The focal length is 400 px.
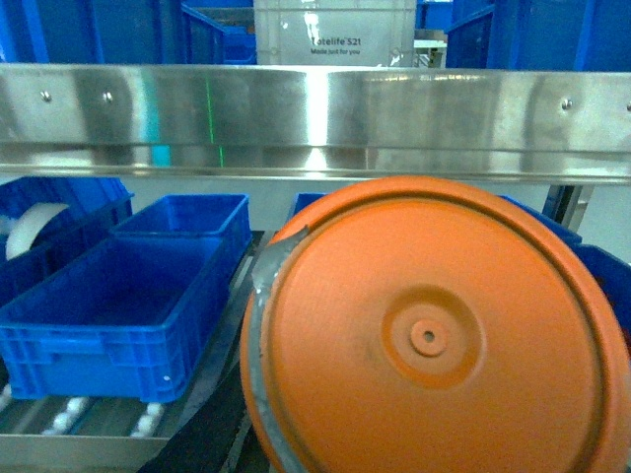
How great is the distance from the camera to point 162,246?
1.040m

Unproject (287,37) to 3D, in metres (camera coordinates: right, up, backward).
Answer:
(-0.083, 0.495, -0.936)

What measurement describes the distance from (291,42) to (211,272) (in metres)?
0.578

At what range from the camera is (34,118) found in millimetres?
355

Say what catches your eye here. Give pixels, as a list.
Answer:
- orange cap (434, 336)

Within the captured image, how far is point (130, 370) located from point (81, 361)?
3.32 inches

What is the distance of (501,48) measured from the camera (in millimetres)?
673

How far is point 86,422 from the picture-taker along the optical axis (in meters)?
0.693

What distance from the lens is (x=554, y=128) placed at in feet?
1.151

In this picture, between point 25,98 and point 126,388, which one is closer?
point 25,98

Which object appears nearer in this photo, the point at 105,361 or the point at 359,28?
the point at 105,361

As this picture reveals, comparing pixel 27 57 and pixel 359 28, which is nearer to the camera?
pixel 27 57

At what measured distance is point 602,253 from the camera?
3.049 ft

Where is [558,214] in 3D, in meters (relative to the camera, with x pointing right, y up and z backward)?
(0.757, 0.101, -1.264)

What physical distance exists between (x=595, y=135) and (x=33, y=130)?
510 millimetres

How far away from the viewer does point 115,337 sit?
25.43 inches

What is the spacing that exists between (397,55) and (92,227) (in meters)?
1.010

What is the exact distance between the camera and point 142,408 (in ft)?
2.334
